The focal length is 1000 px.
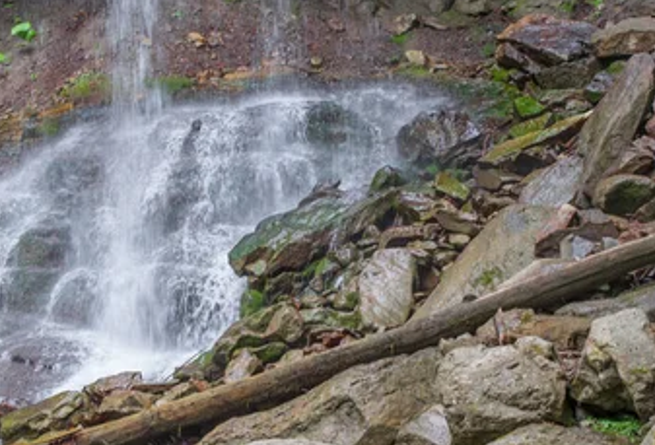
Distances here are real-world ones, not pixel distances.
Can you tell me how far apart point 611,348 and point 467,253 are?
234 centimetres

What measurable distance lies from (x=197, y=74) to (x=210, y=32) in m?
0.94

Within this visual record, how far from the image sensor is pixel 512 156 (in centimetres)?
789

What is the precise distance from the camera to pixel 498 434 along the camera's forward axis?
4.22 metres

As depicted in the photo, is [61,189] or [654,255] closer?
[654,255]

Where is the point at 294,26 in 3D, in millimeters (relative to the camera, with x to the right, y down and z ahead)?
(-427, -2527, 12841)

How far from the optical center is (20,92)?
455 inches

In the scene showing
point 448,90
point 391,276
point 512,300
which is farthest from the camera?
point 448,90

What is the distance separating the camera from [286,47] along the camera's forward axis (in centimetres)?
1250

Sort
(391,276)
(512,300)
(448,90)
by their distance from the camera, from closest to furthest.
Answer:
1. (512,300)
2. (391,276)
3. (448,90)

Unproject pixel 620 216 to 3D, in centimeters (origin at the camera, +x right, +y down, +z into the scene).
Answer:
(176, -4, 623)

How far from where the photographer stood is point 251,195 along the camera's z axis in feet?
31.0

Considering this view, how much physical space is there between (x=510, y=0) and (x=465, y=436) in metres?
9.25

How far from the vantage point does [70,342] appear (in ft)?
26.1

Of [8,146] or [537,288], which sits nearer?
[537,288]

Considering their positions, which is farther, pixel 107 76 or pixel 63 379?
pixel 107 76

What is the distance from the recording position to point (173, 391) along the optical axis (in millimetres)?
6067

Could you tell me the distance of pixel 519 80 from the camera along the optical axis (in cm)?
1014

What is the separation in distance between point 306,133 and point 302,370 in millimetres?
5178

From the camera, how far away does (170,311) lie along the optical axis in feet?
26.7

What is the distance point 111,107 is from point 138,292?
367 centimetres

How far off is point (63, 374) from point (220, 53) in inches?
231

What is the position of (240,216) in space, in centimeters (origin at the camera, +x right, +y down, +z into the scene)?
(-82, -5, 928)
